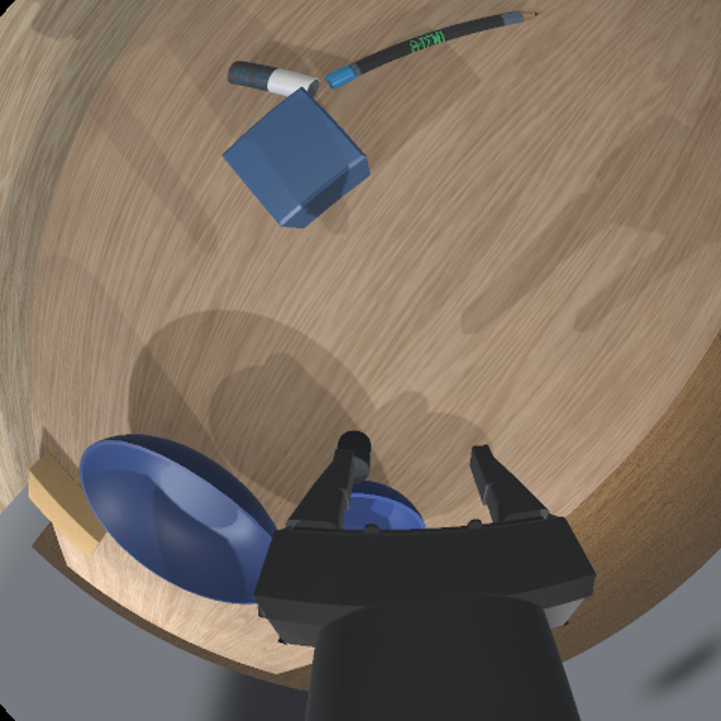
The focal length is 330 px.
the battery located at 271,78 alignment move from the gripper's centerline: left by 7.0 centimetres, up by 18.9 centimetres
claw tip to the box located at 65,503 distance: 38.0 centimetres
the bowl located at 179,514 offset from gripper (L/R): left by 20.1 centimetres
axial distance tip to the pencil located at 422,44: 3.3 centimetres
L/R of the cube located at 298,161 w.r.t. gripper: left
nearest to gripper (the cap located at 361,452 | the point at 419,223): the cap located at 361,452
